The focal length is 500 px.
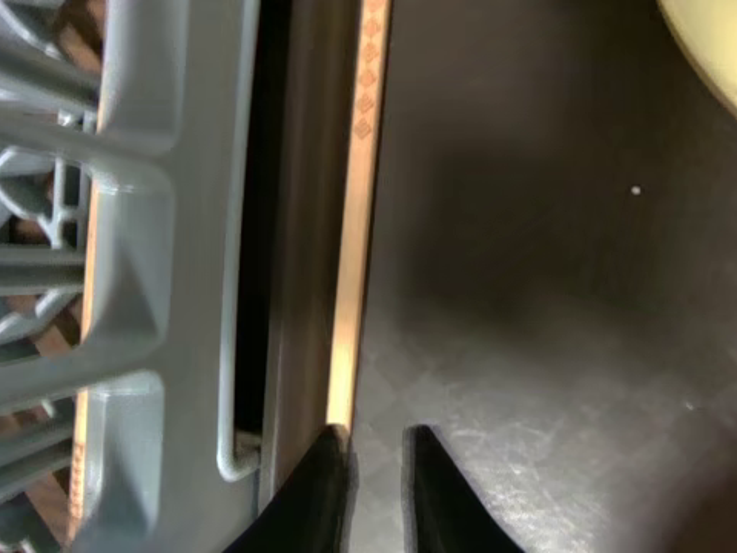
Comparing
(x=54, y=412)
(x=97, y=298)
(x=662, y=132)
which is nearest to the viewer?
(x=97, y=298)

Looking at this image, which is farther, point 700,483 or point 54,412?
point 54,412

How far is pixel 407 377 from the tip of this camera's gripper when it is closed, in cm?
5.2

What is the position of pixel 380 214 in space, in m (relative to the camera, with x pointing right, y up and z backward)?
(0.003, 0.018, -0.146)

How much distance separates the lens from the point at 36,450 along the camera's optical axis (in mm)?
147

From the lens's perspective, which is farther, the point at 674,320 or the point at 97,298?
the point at 674,320

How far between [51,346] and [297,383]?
9.0cm

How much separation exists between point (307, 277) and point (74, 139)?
75mm

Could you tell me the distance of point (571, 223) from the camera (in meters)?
0.134

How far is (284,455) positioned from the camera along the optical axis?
0.475 ft

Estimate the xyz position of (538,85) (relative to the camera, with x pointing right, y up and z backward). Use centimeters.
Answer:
(4.6, 5.2, -13.4)

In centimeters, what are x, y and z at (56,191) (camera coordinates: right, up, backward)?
(-9.6, 2.6, -15.2)

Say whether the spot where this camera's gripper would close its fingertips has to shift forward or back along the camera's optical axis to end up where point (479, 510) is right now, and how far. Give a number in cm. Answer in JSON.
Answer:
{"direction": "back", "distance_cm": 3.3}

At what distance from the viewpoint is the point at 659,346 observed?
13.0 centimetres

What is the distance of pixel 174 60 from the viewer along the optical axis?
9.8cm

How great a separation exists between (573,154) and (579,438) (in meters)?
0.077

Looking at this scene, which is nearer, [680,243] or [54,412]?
[680,243]

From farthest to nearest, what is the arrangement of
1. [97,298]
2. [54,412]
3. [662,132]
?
1. [54,412]
2. [662,132]
3. [97,298]

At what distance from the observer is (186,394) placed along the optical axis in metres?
0.108

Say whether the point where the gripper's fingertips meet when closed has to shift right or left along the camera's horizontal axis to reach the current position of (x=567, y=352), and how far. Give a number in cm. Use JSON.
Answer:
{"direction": "right", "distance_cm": 5.5}

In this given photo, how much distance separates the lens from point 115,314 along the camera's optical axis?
0.322 ft

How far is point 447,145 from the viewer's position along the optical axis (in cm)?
14.0

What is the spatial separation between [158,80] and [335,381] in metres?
0.092

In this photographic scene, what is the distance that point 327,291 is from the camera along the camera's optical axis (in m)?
0.147

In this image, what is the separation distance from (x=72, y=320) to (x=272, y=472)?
8.7cm

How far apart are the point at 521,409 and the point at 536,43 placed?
0.328ft

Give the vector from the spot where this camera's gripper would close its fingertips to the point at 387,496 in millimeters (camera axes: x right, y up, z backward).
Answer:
(6, -32, -53)
